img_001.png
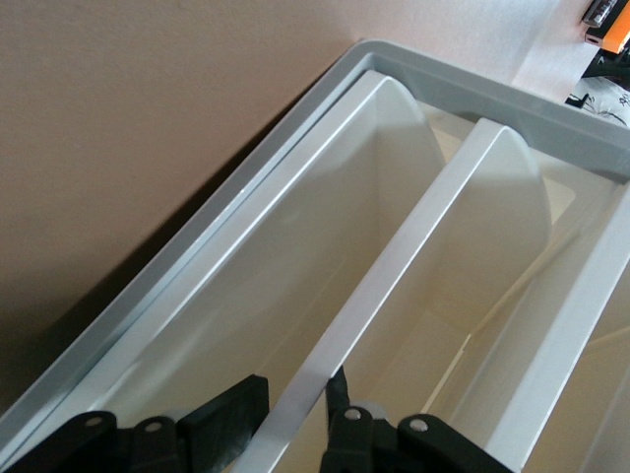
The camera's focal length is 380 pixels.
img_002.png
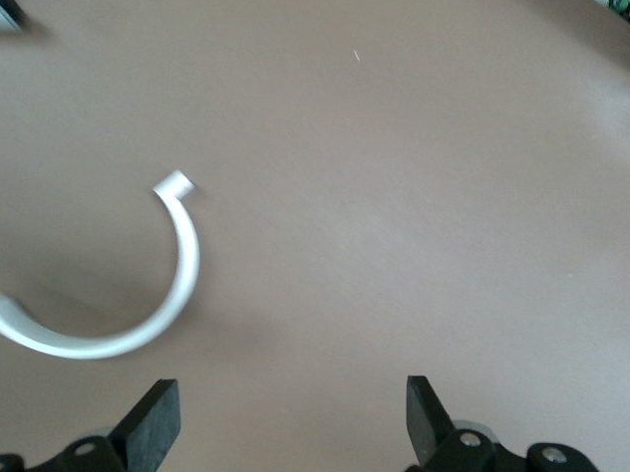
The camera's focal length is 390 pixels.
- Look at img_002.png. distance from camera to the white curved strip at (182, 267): 326 mm
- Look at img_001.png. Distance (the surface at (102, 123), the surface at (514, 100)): 166 mm
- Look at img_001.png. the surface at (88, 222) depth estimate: 143 mm
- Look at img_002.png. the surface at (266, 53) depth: 348 mm
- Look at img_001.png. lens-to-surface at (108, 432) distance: 105 mm
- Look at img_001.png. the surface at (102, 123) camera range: 126 mm
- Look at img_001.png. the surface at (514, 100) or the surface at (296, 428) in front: The surface at (296, 428)
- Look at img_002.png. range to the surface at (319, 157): 360 mm
